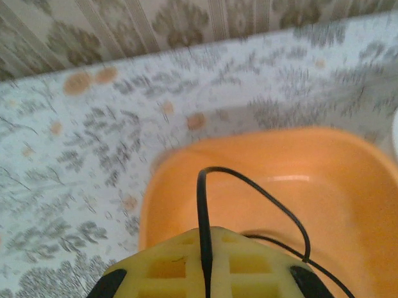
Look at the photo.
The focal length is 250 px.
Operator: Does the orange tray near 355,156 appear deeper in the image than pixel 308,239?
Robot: no
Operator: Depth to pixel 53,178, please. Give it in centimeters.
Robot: Somewhere near 27.0 centimeters.
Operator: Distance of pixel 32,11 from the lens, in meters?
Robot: I'd estimate 0.279 meters.
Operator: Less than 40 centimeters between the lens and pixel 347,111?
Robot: yes
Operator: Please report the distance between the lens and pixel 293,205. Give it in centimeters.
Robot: I'd say 20.4 centimeters.
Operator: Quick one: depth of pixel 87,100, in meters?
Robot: Maybe 0.307 meters.
